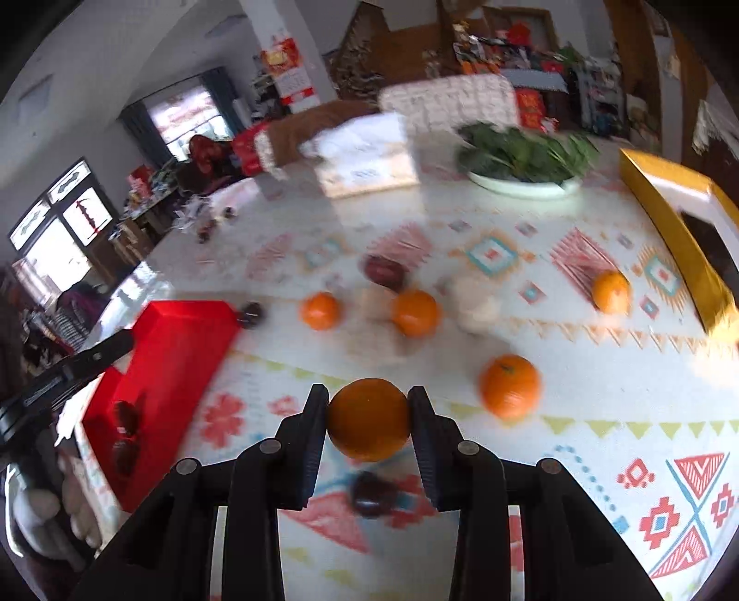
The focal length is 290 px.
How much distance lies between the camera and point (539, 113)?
1.34 m

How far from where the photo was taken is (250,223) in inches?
18.84

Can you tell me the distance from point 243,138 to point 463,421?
3061 millimetres

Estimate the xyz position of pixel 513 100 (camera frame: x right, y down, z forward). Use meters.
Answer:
(0.427, -0.628, 0.548)

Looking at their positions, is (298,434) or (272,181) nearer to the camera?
(298,434)

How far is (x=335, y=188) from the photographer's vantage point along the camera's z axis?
391mm

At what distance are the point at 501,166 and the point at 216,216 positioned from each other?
1.936 ft

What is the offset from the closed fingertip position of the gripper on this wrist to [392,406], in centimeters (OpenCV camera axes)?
(0.9, -0.3, -2.4)

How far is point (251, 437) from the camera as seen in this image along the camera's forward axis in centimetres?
19.0

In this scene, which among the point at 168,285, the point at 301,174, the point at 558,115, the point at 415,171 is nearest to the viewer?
the point at 415,171

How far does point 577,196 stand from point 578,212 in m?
0.04

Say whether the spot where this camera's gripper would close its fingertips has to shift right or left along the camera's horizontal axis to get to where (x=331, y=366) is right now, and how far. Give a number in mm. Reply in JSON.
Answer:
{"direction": "left", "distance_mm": 26}

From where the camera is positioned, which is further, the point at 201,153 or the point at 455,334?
the point at 201,153

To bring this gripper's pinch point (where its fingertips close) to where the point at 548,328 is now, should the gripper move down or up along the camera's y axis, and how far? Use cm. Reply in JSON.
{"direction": "up", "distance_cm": 3.0}

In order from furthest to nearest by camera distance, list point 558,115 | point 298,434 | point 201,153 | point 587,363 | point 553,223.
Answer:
1. point 201,153
2. point 558,115
3. point 553,223
4. point 587,363
5. point 298,434

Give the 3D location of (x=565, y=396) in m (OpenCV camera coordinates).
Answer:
(0.122, 0.047, 0.137)

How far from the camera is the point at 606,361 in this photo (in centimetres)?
13.8

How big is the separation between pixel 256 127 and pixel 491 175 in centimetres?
285.6

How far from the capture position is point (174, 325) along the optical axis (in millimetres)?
335

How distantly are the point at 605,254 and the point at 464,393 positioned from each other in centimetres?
19.4

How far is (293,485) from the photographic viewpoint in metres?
0.07

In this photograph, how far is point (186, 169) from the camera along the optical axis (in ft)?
8.79

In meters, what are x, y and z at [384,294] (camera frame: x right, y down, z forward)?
(0.014, -0.018, 0.205)

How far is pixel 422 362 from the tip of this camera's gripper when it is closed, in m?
0.07

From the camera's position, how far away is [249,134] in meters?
2.21

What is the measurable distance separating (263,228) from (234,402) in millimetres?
315

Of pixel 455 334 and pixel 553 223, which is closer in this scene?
pixel 455 334
